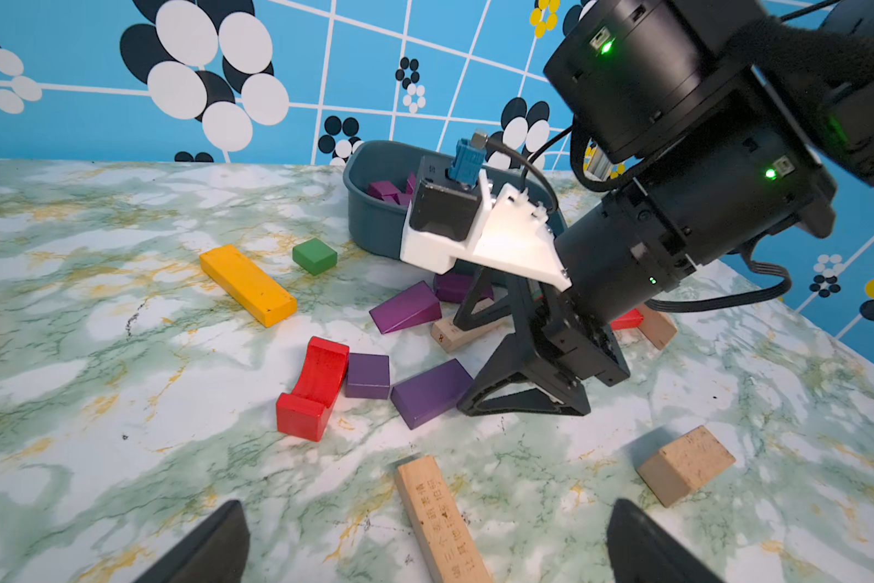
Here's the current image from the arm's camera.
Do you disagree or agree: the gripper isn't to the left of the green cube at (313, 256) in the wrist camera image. Agree
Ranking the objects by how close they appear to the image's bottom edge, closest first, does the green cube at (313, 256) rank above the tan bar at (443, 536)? No
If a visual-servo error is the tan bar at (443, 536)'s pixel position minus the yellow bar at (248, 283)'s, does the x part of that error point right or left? Right
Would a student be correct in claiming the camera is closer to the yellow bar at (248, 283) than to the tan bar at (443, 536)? No
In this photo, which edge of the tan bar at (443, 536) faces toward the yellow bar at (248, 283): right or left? Left
